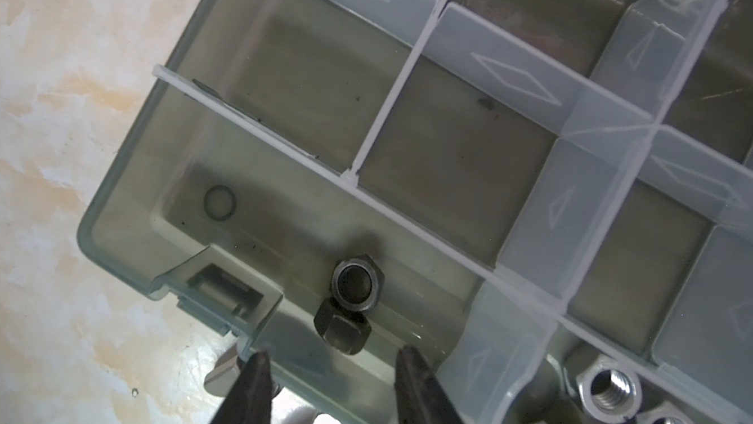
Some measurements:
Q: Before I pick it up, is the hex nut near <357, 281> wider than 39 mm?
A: no
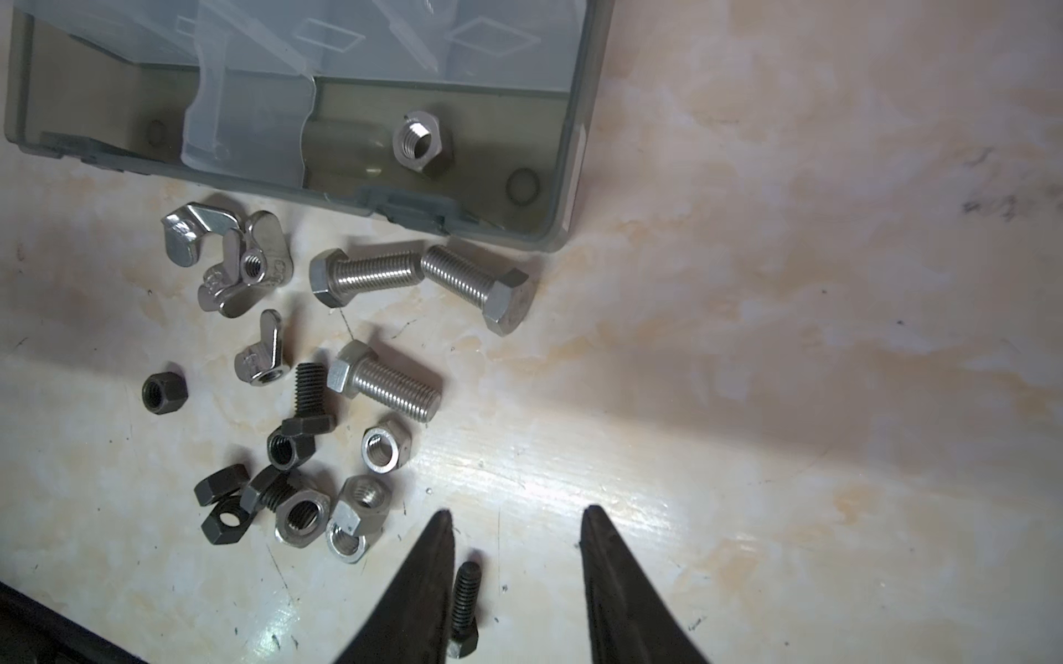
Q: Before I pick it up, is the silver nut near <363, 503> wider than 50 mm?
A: no
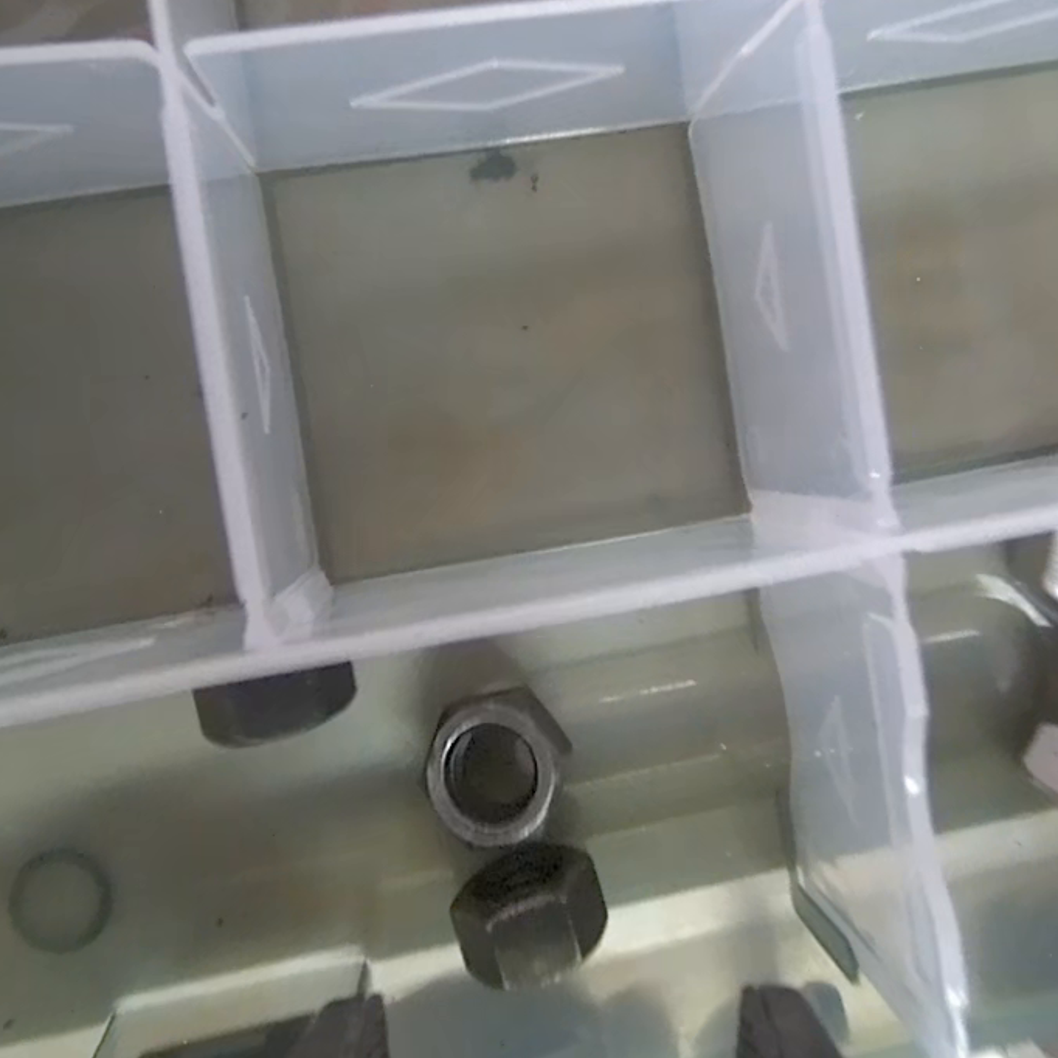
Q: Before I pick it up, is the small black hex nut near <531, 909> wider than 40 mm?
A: no
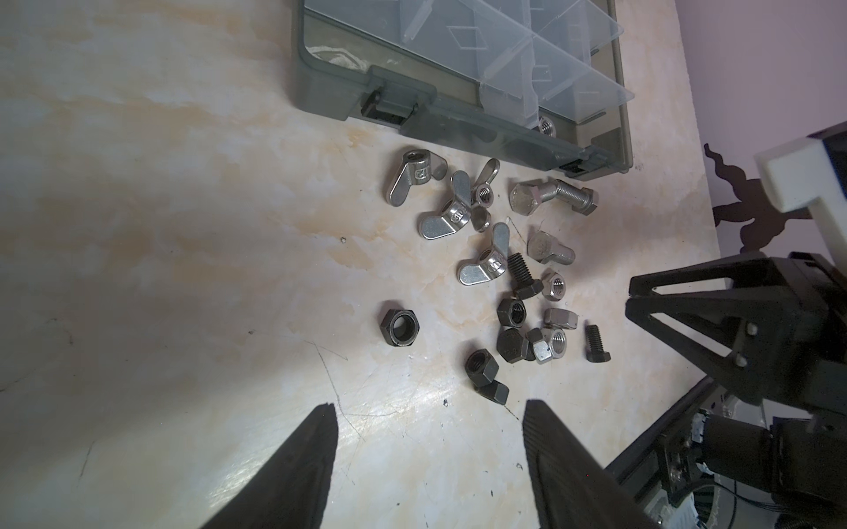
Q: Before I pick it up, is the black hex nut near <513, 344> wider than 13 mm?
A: yes
